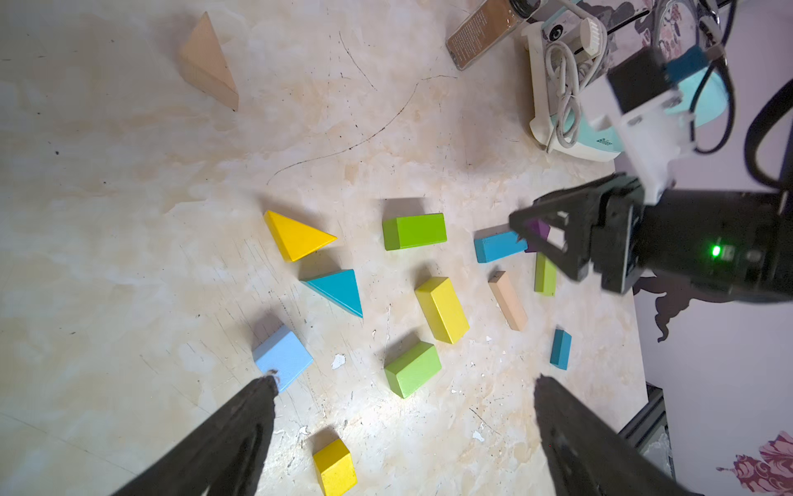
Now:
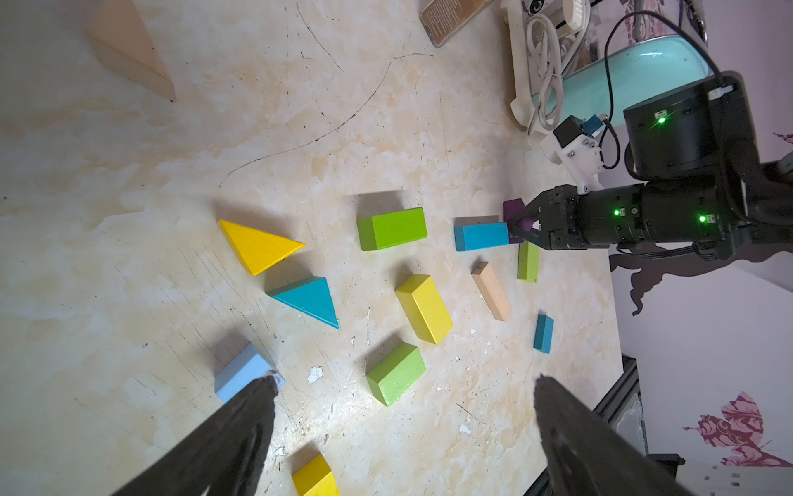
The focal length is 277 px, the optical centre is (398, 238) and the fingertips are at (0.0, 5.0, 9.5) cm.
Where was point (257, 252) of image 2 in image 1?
[296, 241]
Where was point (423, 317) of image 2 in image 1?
[441, 316]
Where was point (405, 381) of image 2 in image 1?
[421, 377]
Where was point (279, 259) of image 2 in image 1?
[314, 249]
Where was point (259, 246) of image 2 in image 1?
[297, 235]
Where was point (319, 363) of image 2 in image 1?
[342, 351]
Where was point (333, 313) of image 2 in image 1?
[359, 304]
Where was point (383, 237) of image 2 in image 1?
[406, 237]
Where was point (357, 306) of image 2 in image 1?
[379, 302]
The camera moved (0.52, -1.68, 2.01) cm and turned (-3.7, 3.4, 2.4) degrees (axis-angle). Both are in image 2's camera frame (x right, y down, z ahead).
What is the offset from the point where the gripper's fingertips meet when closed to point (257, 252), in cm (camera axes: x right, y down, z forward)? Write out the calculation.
In image 1: (296, 241)
Lens distortion: small
With the camera's turn undone = (296, 241) rotated by (3.7, -3.4, -2.4) degrees = (277, 228)
Shift in y = 228 - 252 = -24 px
Pixels from centre = 228 - 238 = -10 px
Depth = (focal length · move down - pixels from centre · move ahead) / shift = (277 · (-1.68) - (-10) · 2.01) / (-24) = (-465.36 - (-20.1)) / (-24) = -445.26 / (-24) = 18.6 cm
Right of the camera = (x - centre x) · depth / focal length = (257 - 398) · 18.6 / 277 = -9.5 cm
Down from the camera = (y - centre y) · depth / focal length = (252 - 238) · 18.6 / 277 = 0.9 cm
Offset = (right, down, depth) - fingertips = (-9.5, 0.9, 18.6) - (0.0, 5.0, 9.5) = (-9.5, -4.1, 9.1) cm
Is that point where the fingertips would close? no
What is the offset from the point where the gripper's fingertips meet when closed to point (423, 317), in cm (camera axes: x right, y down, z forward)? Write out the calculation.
In image 1: (441, 316)
Lens distortion: small
With the camera's turn undone = (441, 316) rotated by (3.7, -3.4, -2.4) degrees = (427, 295)
Shift in y = 295 - 317 = -22 px
Pixels from centre = 295 - 238 = 57 px
Depth = (focal length · move down - pixels from centre · move ahead) / shift = (277 · (-1.68) - 57 · 2.01) / (-22) = (-465.36 - 114.57) / (-22) = -579.93 / (-22) = 26.4 cm
Right of the camera ≈ 2.4 cm
Down from the camera ≈ 7.1 cm
Offset = (right, down, depth) - fingertips = (2.4, 7.1, 26.4) - (0.0, 5.0, 9.5) = (2.4, 2.1, 16.9) cm
Is that point where the fingertips would close? no
